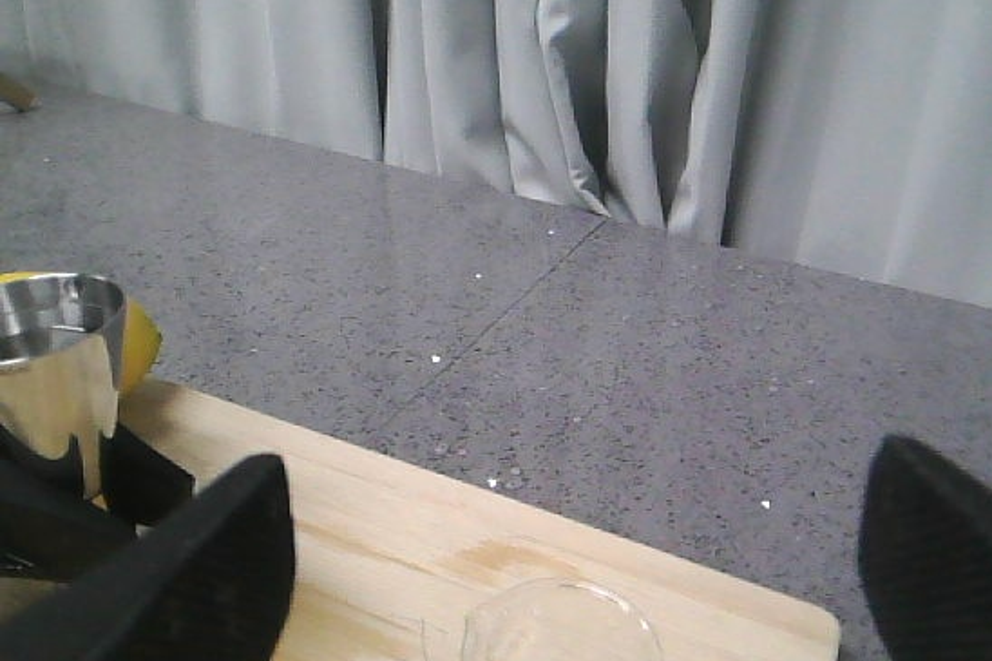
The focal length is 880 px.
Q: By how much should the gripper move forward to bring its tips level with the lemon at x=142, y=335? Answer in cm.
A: Roughly 24.1cm.
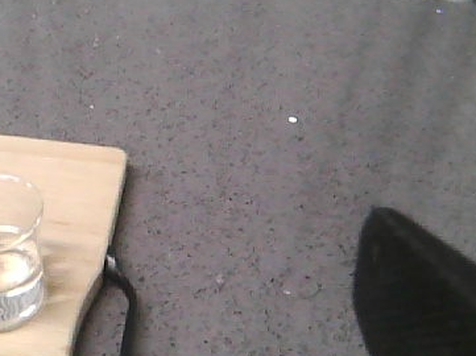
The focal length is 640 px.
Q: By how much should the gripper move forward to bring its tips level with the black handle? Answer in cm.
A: Roughly 19.2cm.
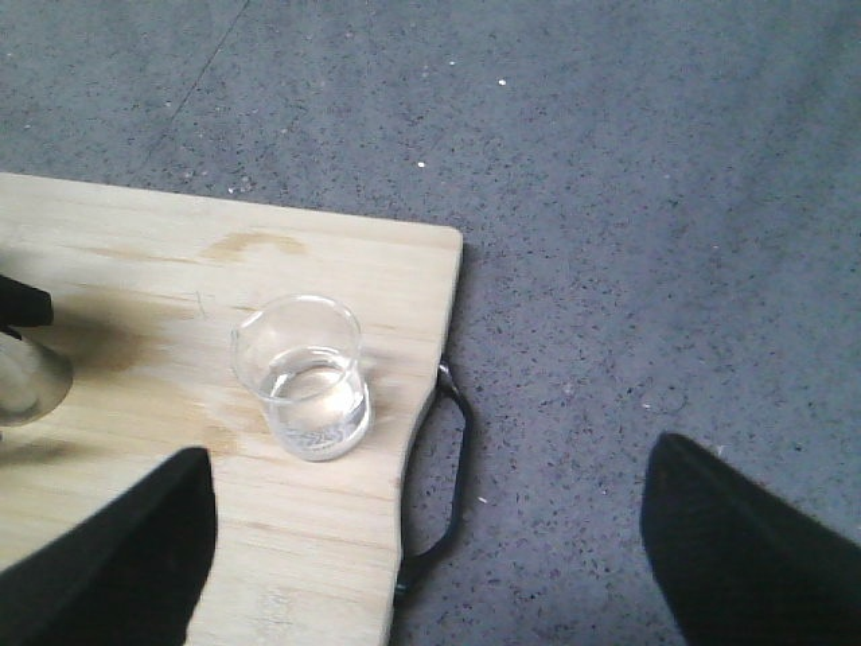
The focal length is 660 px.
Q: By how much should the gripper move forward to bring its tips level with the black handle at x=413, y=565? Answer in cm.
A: Roughly 11.5cm.
